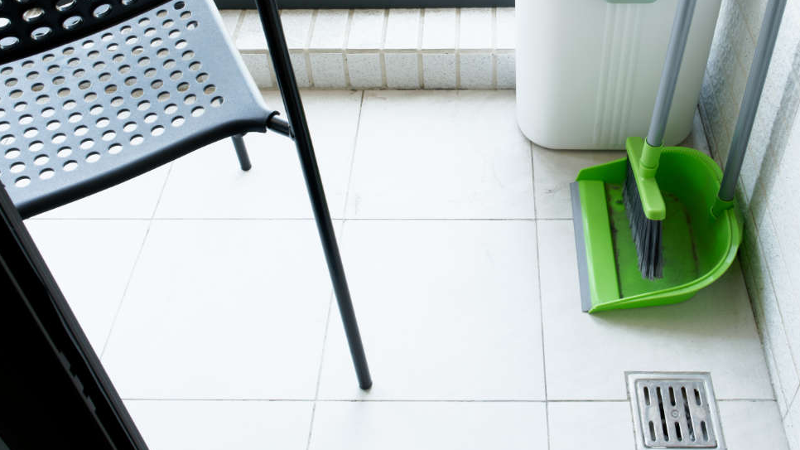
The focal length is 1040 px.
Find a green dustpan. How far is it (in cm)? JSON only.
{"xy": [681, 233], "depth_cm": 134.5}
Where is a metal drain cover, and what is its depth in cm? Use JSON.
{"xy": [676, 414], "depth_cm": 115.9}
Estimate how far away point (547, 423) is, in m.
1.152
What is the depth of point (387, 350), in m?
1.224
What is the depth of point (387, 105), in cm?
155.7
